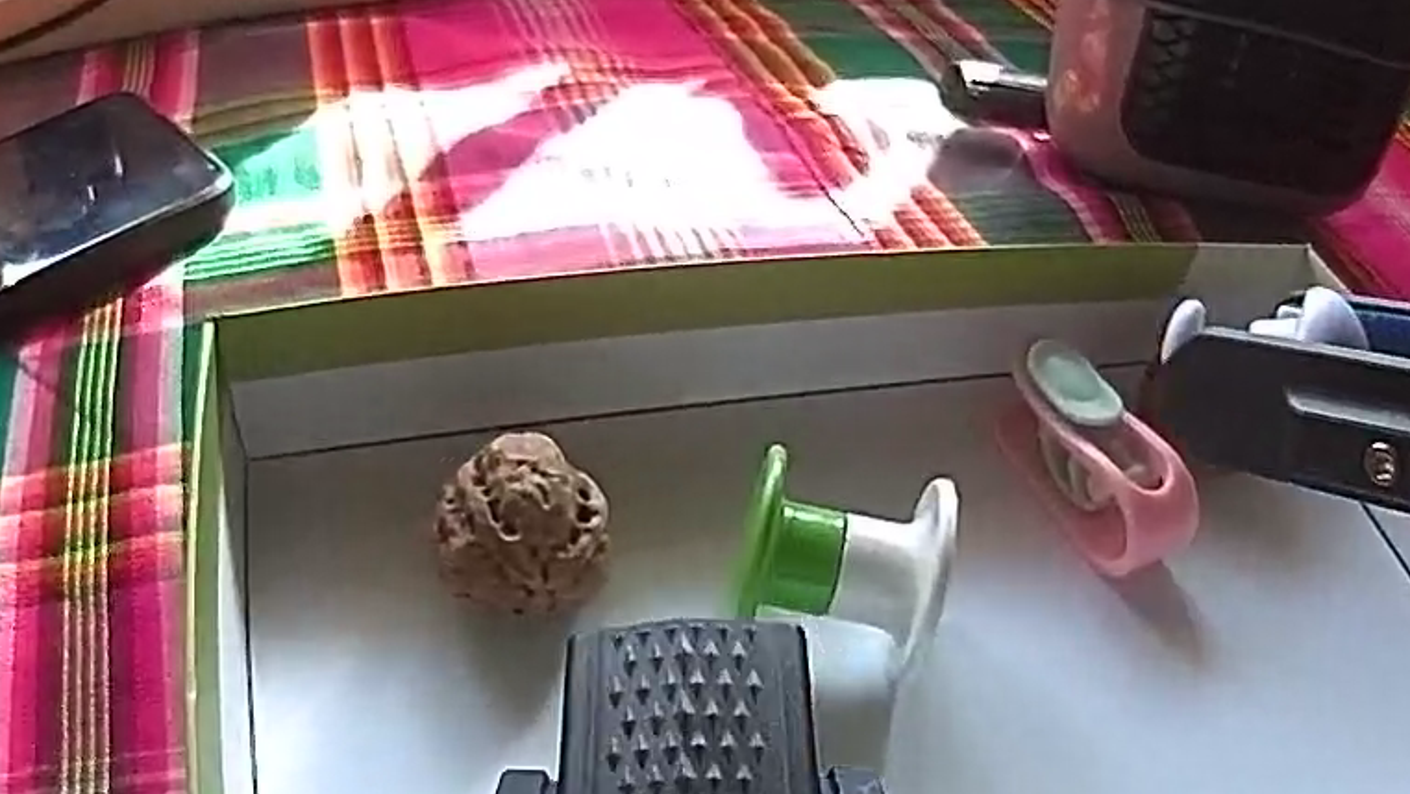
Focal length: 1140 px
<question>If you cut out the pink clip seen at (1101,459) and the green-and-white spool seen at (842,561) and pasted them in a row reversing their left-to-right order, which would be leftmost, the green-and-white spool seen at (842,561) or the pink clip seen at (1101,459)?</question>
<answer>the pink clip</answer>
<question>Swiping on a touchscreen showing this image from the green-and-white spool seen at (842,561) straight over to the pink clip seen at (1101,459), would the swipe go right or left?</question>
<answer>right</answer>
